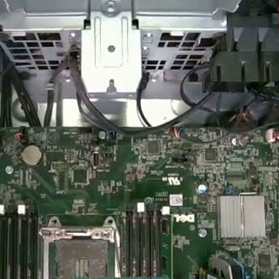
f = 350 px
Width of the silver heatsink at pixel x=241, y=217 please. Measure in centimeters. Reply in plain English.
roughly 4.7cm
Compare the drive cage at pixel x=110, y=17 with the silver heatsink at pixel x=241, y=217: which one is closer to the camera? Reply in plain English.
The drive cage is in front.
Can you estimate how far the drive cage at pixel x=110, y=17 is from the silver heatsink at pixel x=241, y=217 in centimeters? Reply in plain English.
Around 22.0cm.
